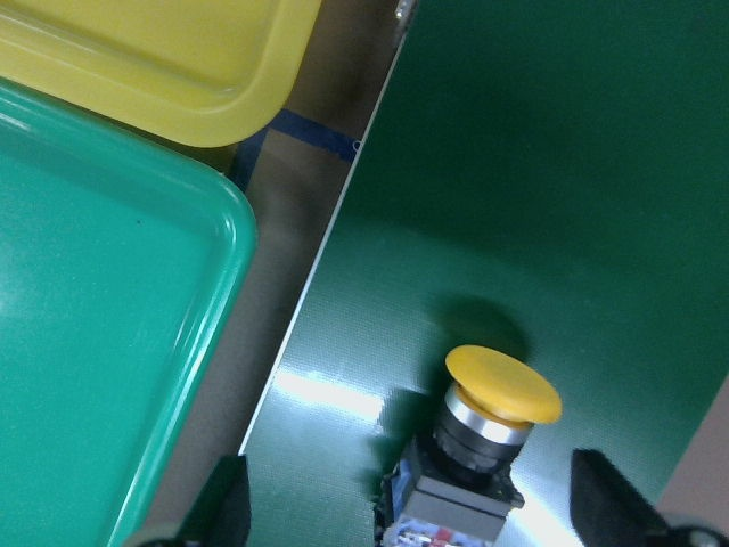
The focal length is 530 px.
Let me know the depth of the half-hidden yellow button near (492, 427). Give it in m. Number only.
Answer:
0.161
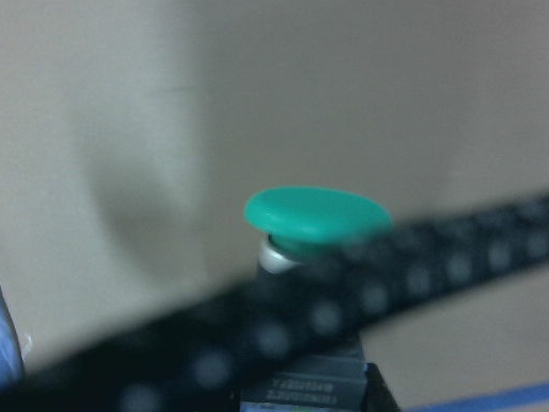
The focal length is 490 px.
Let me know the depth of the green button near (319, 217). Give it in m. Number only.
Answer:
0.142
